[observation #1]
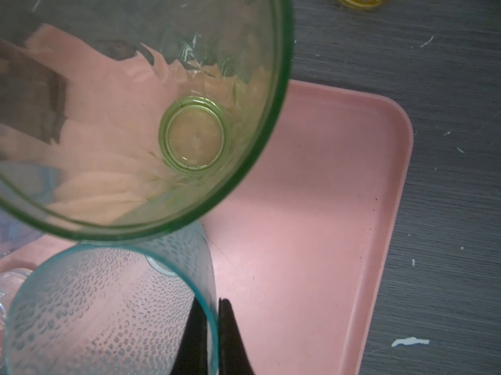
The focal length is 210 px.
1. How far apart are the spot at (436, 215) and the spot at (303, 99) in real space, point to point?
Approximately 0.152 m.
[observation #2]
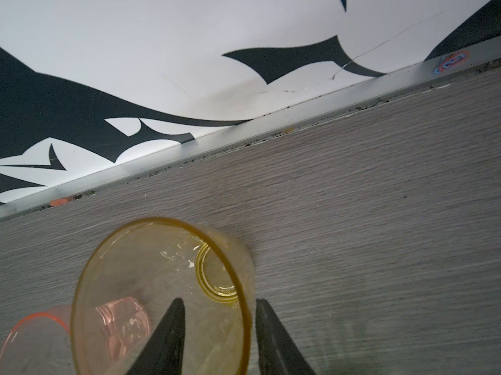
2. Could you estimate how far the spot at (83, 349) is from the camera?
I'd say 0.084 m.
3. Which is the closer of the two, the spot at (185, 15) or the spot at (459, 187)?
I'd say the spot at (185, 15).
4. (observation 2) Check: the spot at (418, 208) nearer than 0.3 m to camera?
Yep
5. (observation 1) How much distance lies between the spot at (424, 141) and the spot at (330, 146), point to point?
Roughly 0.081 m in a straight line.
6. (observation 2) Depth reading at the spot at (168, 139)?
Its depth is about 0.256 m.
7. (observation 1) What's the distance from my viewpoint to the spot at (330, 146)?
0.191 m, roughly.
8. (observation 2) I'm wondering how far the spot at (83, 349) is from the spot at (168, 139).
I'd say 0.215 m.
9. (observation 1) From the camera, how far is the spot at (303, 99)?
0.185 m or so.
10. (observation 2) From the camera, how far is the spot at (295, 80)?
It's 0.223 m away.
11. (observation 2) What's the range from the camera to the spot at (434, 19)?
Roughly 0.204 m.
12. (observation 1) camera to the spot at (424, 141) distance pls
That's 0.203 m.
